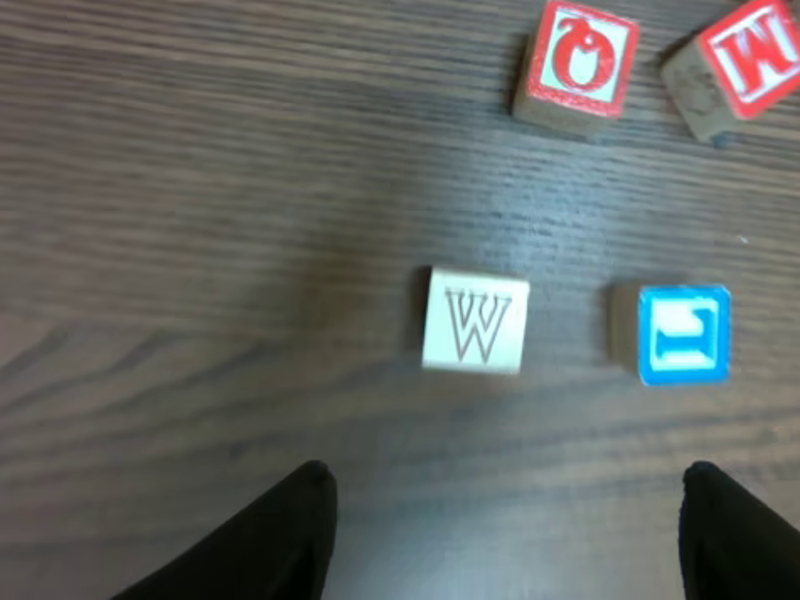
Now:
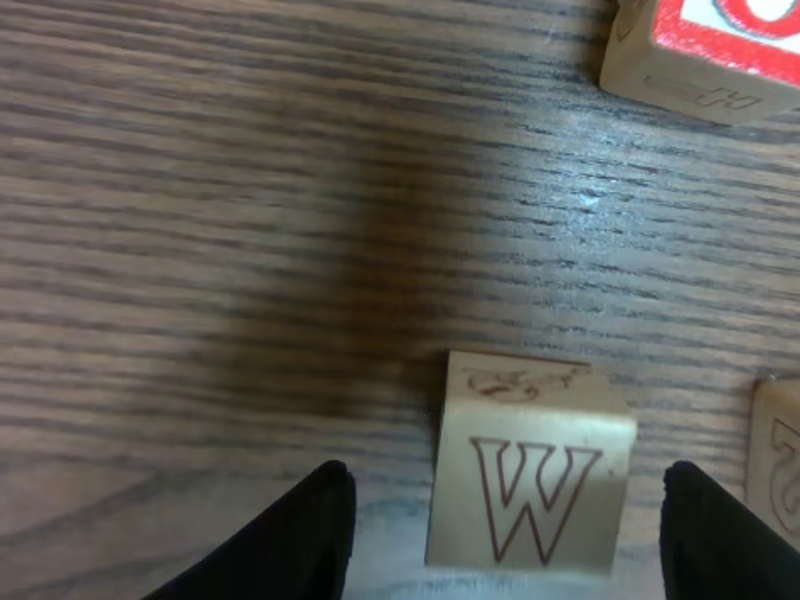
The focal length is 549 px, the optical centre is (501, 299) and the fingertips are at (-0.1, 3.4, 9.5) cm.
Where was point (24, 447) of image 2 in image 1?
[181, 328]
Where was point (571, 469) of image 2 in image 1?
[497, 307]
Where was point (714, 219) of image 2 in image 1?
[581, 190]
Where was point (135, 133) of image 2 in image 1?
[254, 144]
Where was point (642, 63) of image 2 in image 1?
[526, 104]
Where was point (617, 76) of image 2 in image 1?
[520, 110]
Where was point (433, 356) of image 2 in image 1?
[423, 269]
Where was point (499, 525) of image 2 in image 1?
[460, 337]
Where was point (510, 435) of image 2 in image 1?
[465, 289]
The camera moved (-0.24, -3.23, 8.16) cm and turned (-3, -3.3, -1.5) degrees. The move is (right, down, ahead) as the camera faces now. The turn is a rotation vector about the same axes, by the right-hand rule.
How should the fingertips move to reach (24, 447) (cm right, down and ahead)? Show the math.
Match in image 1: (181, 328)
Lens distortion: small
With the camera's turn undone = (181, 328) rotated by (3, 3.3, 1.5) degrees = (222, 291)
Disparity in x = 222 - 24 = 198 px
Pixels from centre = 222 - 501 = -279 px
Depth = (focal length · move right - pixels from centre · move ahead) / disparity = (549 · (-0.24) - (-279) · 8.16) / 198 = (-131.76 - (-2276.64)) / 198 = 2144.88 / 198 = 10.8 cm
Right of the camera = (x - centre x) · depth / focal length = (24 - 501) · 10.8 / 549 = -9.4 cm
Down from the camera = (y - centre y) · depth / focal length = (447 - 299) · 10.8 / 549 = 2.9 cm
Offset = (right, down, depth) - fingertips = (-9.4, 2.9, 10.8) - (-0.1, 3.4, 9.5) = (-9.3, -0.5, 1.3) cm
Between the fingers? no
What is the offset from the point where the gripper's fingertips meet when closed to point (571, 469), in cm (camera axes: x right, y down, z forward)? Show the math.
Match in image 1: (497, 307)
Lens distortion: small
With the camera's turn undone = (497, 307) rotated by (3, 3.3, 1.5) degrees = (529, 279)
Disparity in y = 279 - 469 = -190 px
Pixels from centre = 279 - 299 = -20 px
Depth = (focal length · move down - pixels from centre · move ahead) / disparity = (549 · (-3.23) - (-20) · 8.16) / (-190) = (-1773.27 - (-163.2)) / (-190) = -1610.07 / (-190) = 8.5 cm
Right of the camera = (x - centre x) · depth / focal length = (571 - 501) · 8.5 / 549 = 1.1 cm
Down from the camera = (y - centre y) · depth / focal length = (469 - 299) · 8.5 / 549 = 2.6 cm
Offset = (right, down, depth) - fingertips = (1.1, 2.6, 8.5) - (-0.1, 3.4, 9.5) = (1.2, -0.8, -1.0) cm
Between the fingers? maybe
